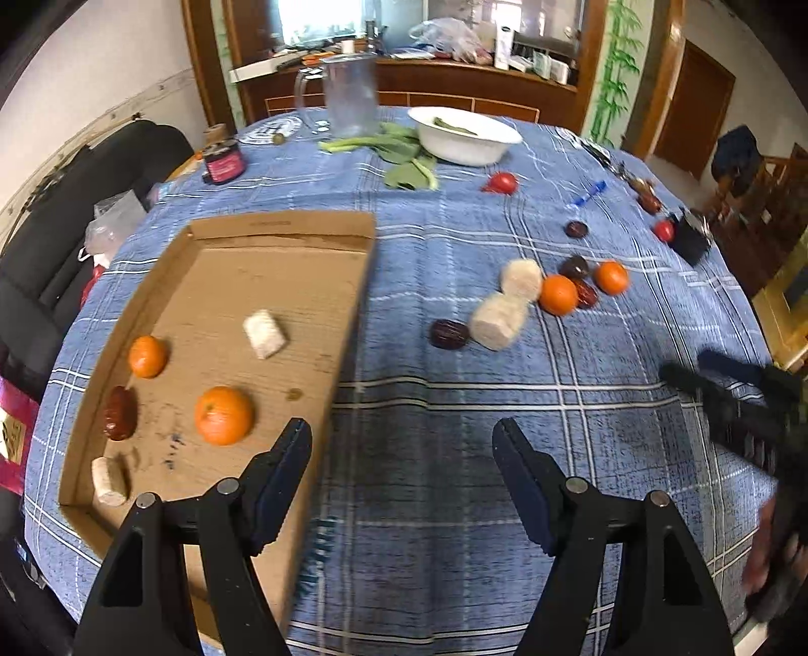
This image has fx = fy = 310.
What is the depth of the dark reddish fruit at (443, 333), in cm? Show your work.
Physical size ≈ 2.7 cm
Opposite edges: (429, 332), (469, 337)
Size in the image = sqrt((469 - 429)^2 + (337 - 332)^2) = 40 px
Distance from the camera = focal length * physical size / size in the image = 310 * 2.7 / 40 = 20.9 cm
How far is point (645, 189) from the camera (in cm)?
34.4
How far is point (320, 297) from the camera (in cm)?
23.3
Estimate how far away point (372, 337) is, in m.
0.214
